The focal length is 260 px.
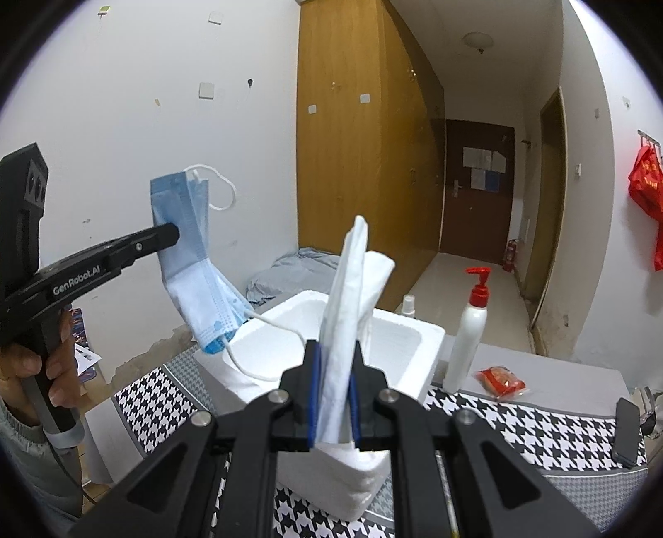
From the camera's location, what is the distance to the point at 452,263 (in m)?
3.177

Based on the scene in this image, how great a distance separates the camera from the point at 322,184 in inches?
58.80

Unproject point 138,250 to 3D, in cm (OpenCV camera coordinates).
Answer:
(-13.5, -2.2, 13.8)

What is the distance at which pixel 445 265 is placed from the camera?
314.3cm

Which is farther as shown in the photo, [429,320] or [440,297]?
[440,297]

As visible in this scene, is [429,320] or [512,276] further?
[512,276]

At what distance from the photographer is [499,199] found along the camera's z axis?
287.7 centimetres

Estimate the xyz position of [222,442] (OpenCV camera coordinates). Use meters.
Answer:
(-0.033, 0.048, 0.060)

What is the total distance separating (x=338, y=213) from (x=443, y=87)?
3.096m

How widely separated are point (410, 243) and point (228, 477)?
2.212 metres

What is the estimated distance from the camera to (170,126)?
785 mm

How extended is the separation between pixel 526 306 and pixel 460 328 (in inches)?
98.04

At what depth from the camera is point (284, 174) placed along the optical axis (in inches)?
57.94

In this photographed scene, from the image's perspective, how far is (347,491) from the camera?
0.134 meters

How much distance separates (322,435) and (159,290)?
1.167 m

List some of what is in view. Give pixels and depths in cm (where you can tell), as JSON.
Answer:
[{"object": "white foam box", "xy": [415, 343]}, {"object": "houndstooth tablecloth", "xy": [517, 426], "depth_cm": 25.4}, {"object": "smooth plastic pump bottle", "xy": [471, 330], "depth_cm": 30.0}, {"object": "folded white tissue", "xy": [351, 298], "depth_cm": 11.6}]

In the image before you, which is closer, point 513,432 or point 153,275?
point 513,432

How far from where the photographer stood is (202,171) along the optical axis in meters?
0.999
